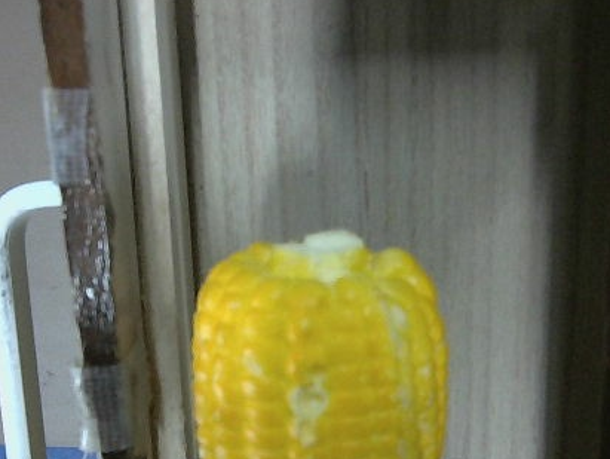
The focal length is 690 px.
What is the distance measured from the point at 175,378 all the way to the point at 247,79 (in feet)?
0.307

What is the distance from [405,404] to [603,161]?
0.129 metres

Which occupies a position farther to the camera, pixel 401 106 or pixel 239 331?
pixel 401 106

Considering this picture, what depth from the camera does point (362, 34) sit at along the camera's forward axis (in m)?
0.215

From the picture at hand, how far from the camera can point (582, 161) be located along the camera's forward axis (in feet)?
0.733

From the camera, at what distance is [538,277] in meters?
0.228

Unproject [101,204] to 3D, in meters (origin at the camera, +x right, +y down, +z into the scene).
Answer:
(-0.044, -0.005, 0.147)

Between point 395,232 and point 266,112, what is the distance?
5.6cm

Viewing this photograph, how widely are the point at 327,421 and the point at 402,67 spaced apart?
125 millimetres

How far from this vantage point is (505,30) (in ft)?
0.713

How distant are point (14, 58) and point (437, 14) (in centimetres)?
21.3

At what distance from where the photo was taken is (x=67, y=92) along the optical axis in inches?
5.62

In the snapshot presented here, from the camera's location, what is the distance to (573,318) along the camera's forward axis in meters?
0.230

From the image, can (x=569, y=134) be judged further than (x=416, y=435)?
Yes

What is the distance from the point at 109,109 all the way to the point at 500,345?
0.147m

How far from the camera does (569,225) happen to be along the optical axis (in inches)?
8.89

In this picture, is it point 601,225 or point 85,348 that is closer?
point 85,348

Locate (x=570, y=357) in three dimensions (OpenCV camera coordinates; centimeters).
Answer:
(8.7, 4.2, 23.1)

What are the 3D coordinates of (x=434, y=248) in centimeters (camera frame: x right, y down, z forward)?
(4.2, 0.6, 22.5)

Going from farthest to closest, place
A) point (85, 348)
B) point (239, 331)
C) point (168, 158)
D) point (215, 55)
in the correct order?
point (215, 55), point (168, 158), point (85, 348), point (239, 331)

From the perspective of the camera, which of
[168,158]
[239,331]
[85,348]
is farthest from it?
[168,158]

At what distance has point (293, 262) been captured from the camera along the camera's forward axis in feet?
0.460

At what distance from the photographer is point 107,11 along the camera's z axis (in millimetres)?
159
